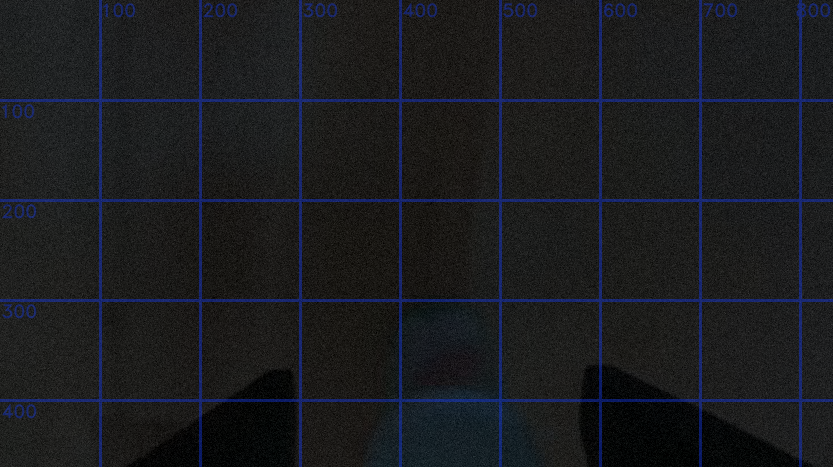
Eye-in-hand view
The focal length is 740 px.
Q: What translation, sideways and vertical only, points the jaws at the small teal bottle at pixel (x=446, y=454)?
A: 0.0 centimeters to the right and 0.4 centimeters down, roughly.
